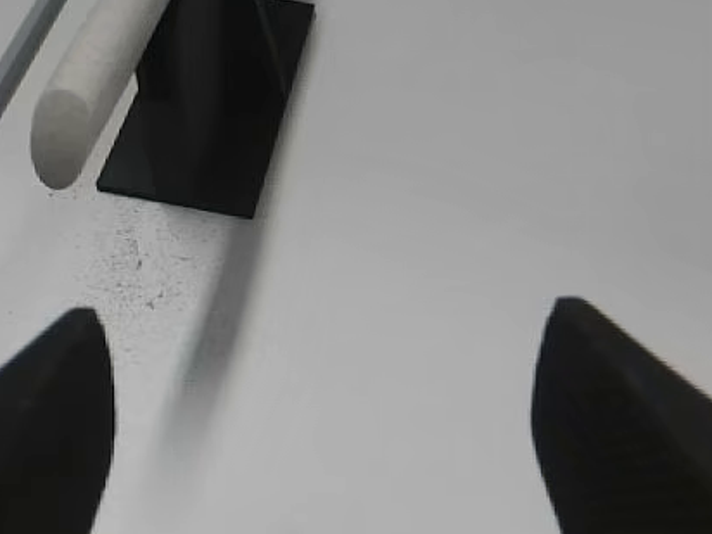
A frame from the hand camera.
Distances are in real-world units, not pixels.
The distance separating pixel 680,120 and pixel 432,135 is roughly 14.3cm.
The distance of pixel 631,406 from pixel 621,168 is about 38.3cm.
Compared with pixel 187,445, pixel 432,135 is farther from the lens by 10.0cm.
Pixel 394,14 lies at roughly 50.2cm from the camera.
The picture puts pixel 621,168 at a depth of 45.4cm.
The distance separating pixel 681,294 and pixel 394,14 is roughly 22.9cm.
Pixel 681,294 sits 41.5cm from the camera.
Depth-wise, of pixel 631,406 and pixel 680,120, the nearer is pixel 631,406.
